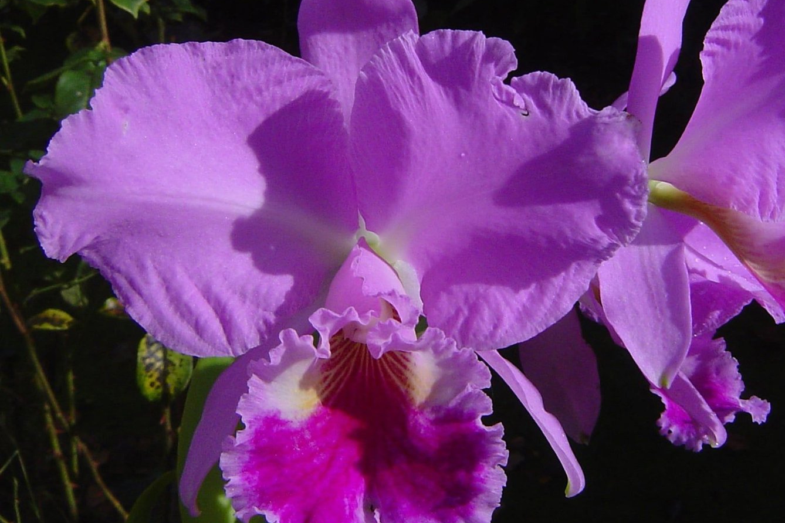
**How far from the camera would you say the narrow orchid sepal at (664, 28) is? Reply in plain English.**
0.302 m from the camera.

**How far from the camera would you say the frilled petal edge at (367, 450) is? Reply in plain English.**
0.289 m from the camera.

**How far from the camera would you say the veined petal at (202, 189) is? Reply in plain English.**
0.286 m from the camera.

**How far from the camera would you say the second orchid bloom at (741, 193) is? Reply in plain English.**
0.295 m from the camera.

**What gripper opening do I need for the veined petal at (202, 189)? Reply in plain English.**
About 0.075 m, judging by the image.

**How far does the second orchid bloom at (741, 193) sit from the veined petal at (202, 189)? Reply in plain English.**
About 0.134 m.

